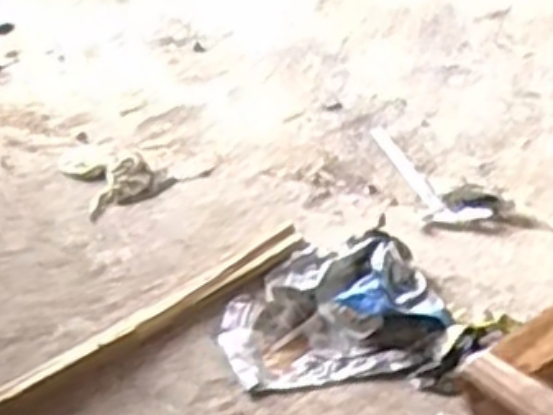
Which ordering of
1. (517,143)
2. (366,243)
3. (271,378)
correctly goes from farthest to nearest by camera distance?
(517,143) → (366,243) → (271,378)

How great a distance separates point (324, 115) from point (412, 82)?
22.3 cm

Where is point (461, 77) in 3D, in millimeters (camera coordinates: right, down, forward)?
(376, -265, 1927)

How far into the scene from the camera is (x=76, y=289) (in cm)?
140.8

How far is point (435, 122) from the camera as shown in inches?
70.10

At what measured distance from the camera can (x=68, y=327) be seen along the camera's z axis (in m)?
1.329

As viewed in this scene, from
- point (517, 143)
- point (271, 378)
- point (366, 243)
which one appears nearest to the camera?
point (271, 378)

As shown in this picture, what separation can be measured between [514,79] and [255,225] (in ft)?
2.277

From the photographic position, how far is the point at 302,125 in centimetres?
182.1

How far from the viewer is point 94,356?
49.19 inches

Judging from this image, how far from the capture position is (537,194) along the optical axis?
61.23 inches

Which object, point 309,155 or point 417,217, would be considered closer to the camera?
point 417,217

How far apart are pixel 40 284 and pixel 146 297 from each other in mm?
190

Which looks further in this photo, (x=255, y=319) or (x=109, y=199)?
(x=109, y=199)

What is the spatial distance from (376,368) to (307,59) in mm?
946

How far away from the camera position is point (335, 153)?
1727mm

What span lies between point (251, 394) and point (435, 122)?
2.527 ft

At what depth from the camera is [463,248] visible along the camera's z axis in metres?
1.433

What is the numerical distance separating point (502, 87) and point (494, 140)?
17.4 centimetres

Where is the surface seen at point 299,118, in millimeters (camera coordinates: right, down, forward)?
(45, -174, 1840)

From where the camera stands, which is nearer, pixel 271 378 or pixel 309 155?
pixel 271 378

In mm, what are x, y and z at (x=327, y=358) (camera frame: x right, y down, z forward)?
(66, 198, 1246)

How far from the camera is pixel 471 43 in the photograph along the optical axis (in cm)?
204.7
